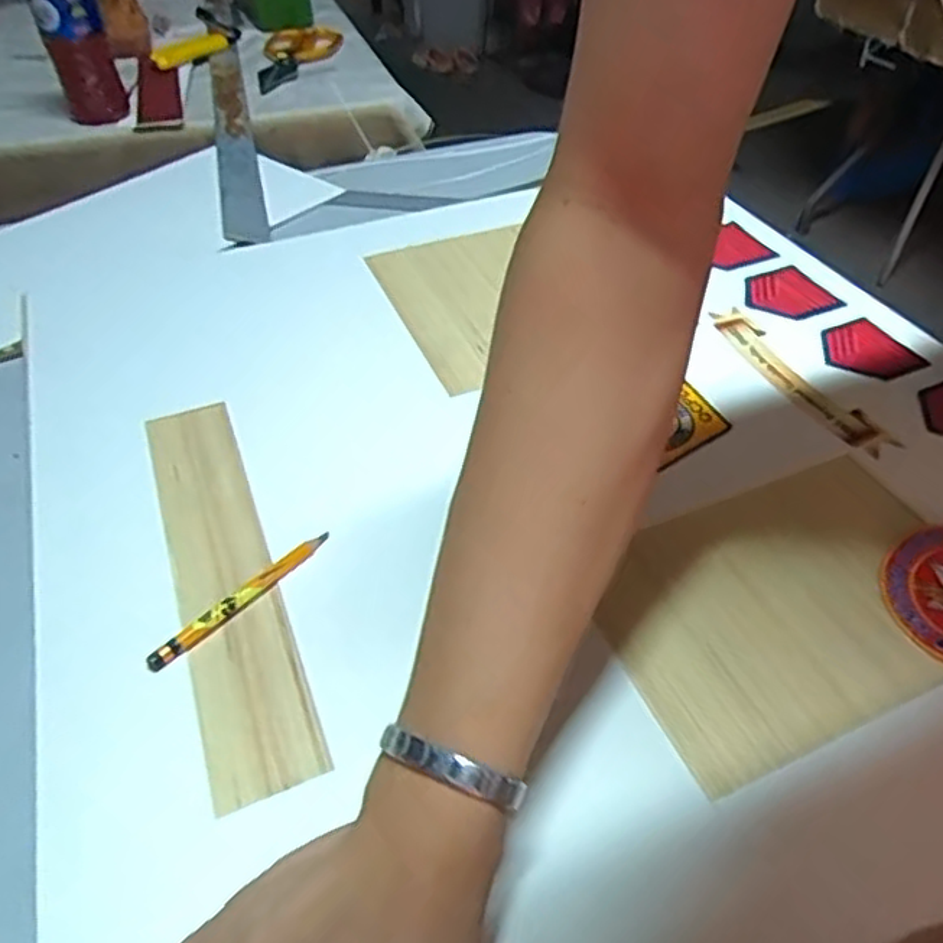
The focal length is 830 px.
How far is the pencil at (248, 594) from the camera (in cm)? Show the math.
Edge pixels: (147, 668), (329, 534)
Actual size parallel to the image plane ≈ 11.2 cm
Apparent size = √((329 − 147)² + (668 − 534)²) = 226 px
Distance from the camera = focal length × actual size / apparent size = 830 × 11.2 / 226 = 41.1 cm
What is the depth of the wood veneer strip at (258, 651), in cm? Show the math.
Edge pixels: (176, 413), (272, 797)
Actual size parallel to the image plane ≈ 20.6 cm
Apparent size = √((272 − 176)² + (797 − 413)²) = 396 px
Distance from the camera = focal length × actual size / apparent size = 830 × 20.6 / 396 = 43.2 cm
